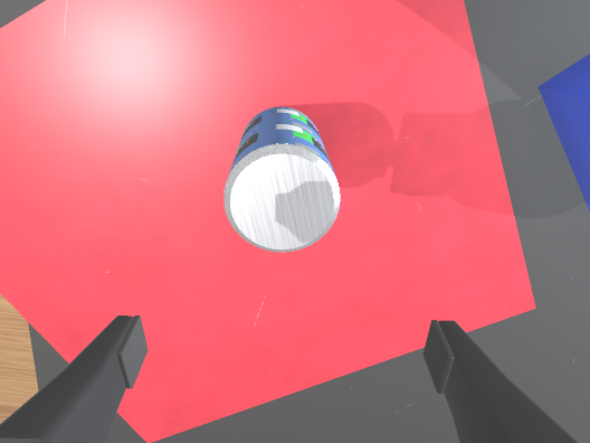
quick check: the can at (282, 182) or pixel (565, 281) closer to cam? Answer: the can at (282, 182)
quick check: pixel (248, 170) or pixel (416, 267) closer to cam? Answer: pixel (248, 170)
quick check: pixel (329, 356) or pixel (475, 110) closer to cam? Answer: pixel (475, 110)
